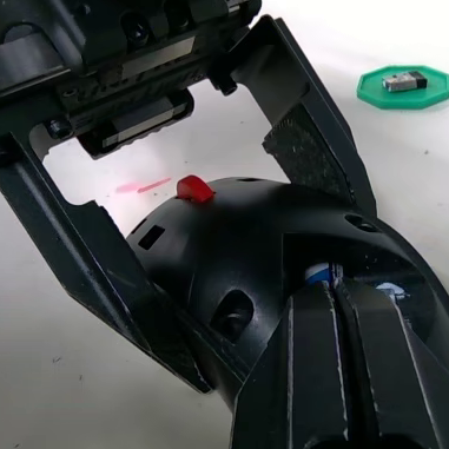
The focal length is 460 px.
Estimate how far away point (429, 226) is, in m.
0.158
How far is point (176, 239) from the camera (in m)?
0.120
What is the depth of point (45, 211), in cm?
9.6
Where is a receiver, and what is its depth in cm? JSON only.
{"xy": [407, 81], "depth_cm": 22.9}
